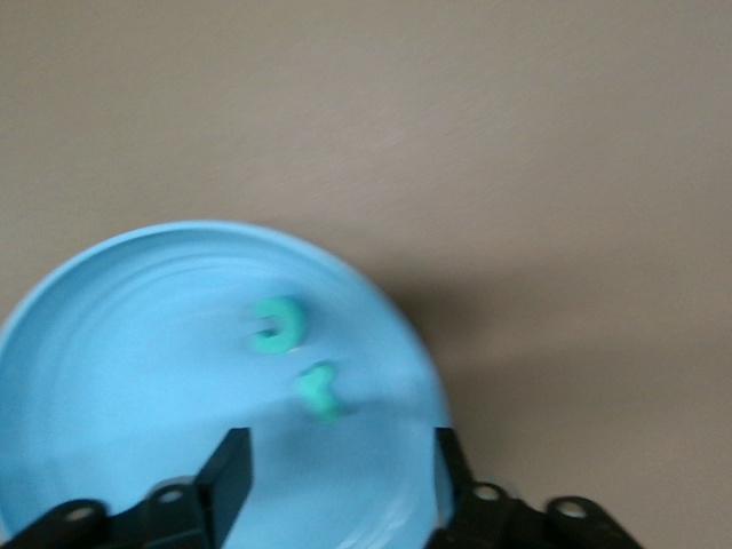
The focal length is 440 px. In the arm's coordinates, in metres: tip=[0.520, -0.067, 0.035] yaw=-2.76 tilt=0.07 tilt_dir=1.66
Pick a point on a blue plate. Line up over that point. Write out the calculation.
Blue plate: at (137, 378)
Going straight down, the gripper lands at: (348, 406)
Offset right in the image ≈ -0.097 m
Offset up in the image ≈ 0.012 m
Image right, in the arm's axes = (cos(yaw), sin(yaw)) = (cos(-2.76), sin(-2.76)) = (-0.928, -0.372)
Image up, in the arm's axes = (-sin(yaw), cos(yaw)) = (0.372, -0.928)
Move = offset right * image right + offset up * image up = -0.097 * (-0.928, -0.372) + 0.012 * (0.372, -0.928) = (0.094, 0.025) m
New position = tip + move = (0.520, -0.067) + (0.094, 0.025) = (0.614, -0.042) m
Length of the move = sqrt(0.094^2 + 0.025^2) = 0.097 m
Lined up before moving (within 0.02 m)? 0.097 >= 0.02, so no
